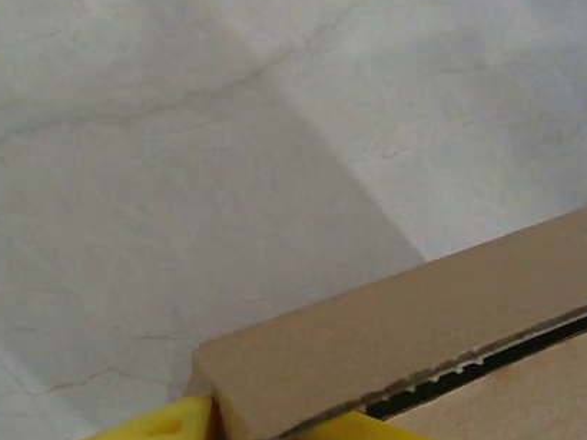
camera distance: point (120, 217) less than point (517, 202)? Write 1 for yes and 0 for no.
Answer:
1
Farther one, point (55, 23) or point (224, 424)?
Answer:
point (55, 23)
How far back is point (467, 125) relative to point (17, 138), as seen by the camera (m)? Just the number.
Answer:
0.066
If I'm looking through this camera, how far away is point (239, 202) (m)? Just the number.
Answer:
0.273
